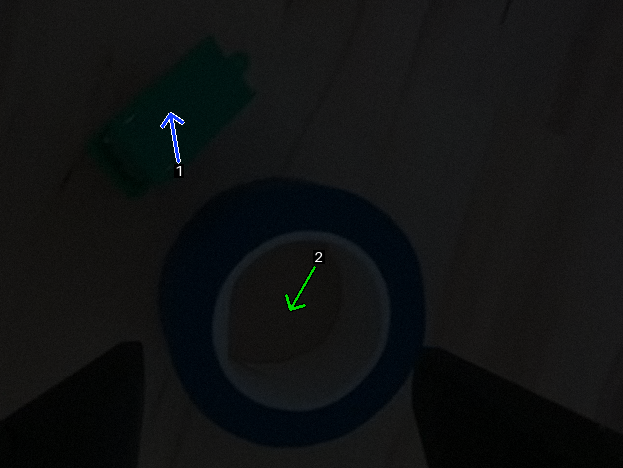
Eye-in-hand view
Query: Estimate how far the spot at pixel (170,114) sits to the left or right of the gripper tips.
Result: With respect to the gripper tips, the lateral displacement of the spot at pixel (170,114) is 0.021 m to the left.
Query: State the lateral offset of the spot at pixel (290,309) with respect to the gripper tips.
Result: Measured sideways from the fingers, the position of the spot at pixel (290,309) is 0.008 m to the right.
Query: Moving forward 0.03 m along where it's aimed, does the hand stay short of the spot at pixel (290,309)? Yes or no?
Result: Yes
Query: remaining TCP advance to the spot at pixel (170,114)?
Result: Along the gripper's pointing direction, the spot at pixel (170,114) lies ahead of the fingertips by 0.036 m.
